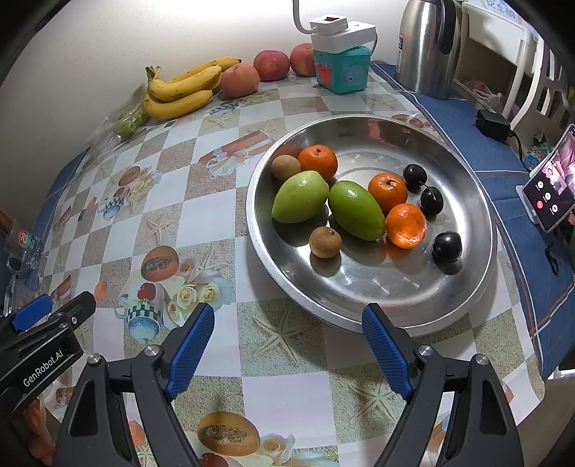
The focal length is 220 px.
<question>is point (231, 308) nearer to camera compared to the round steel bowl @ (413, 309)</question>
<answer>No</answer>
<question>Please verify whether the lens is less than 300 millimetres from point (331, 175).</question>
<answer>Yes</answer>
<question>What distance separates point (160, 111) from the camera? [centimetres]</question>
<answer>About 32.6 centimetres from the camera.</answer>
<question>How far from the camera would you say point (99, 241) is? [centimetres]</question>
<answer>Roughly 23.8 centimetres from the viewpoint.</answer>
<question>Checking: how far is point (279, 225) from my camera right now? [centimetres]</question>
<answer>About 19.0 centimetres from the camera.</answer>
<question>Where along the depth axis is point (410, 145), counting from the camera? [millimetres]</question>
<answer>It's roughly 208 millimetres from the lens.</answer>
